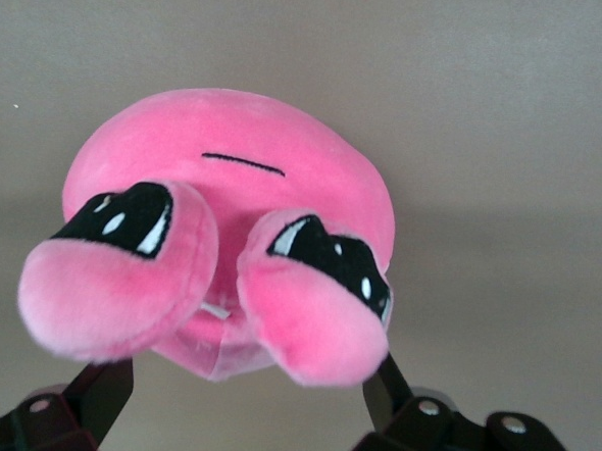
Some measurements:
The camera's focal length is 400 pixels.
<question>To have my jaws aim straight at the toy at [224, 244], which way in my camera view: up or down?</question>
<answer>up</answer>
<question>Where does the toy at [224, 244] sit laterally compared with the fingertips? I need it in millimeters. Digits only. Use signs: + is right.</question>
<answer>-8</answer>
